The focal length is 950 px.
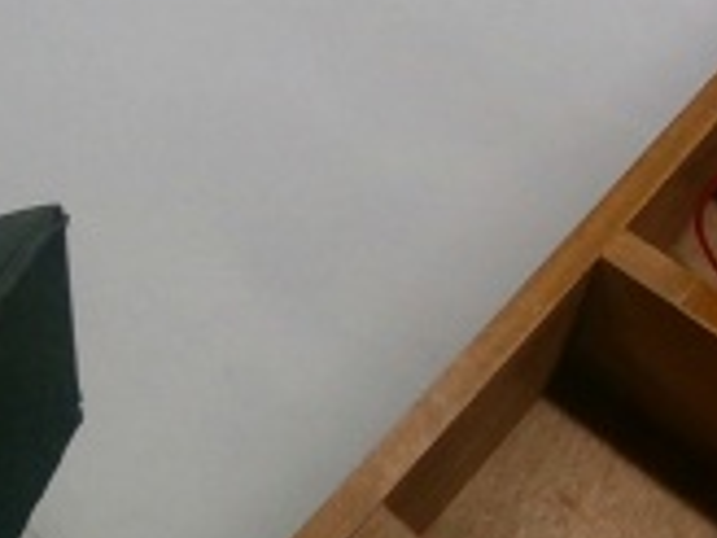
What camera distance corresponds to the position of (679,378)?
17.5cm

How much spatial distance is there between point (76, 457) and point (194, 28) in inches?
4.90

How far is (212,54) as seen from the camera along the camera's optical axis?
0.262m

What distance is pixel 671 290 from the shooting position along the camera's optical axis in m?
0.160

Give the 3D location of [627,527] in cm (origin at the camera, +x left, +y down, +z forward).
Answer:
(-5.3, 5.0, 19.2)

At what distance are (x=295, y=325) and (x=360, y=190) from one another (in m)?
0.039

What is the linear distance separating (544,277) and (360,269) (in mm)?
71

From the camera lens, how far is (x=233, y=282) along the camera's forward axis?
22.8 centimetres

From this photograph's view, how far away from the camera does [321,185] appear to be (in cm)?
23.8

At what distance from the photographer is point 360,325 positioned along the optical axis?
22.0 cm

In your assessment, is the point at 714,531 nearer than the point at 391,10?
Yes

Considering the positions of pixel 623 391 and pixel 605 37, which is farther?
pixel 605 37

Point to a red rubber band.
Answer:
(701, 229)

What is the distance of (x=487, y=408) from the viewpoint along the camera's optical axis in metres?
0.170

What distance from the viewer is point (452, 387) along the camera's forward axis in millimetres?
156

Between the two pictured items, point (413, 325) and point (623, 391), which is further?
point (413, 325)

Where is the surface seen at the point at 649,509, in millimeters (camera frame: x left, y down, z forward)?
(-57, 47, 193)
